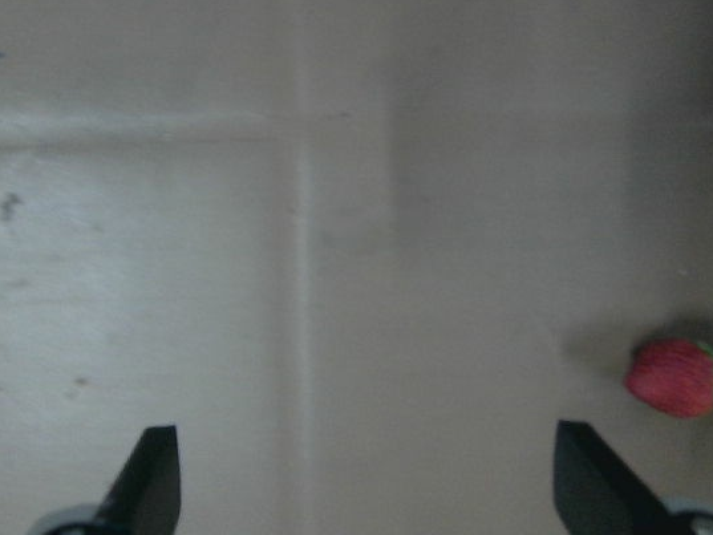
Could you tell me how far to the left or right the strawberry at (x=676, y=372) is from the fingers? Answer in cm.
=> Close to 13.5 cm right.
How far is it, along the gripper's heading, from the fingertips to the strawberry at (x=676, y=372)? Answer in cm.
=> It's 9.3 cm.
